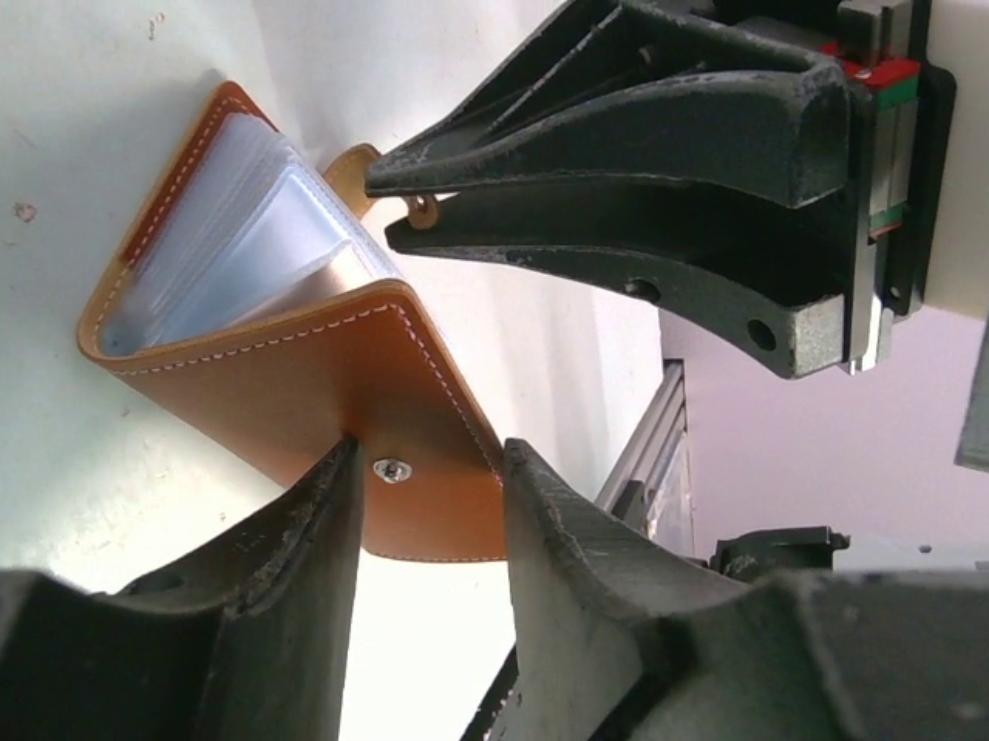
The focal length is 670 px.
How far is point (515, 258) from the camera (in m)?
0.179
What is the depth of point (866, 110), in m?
0.108
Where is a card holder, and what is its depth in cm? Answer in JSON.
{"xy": [254, 366], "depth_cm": 13.3}
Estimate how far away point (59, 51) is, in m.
0.138
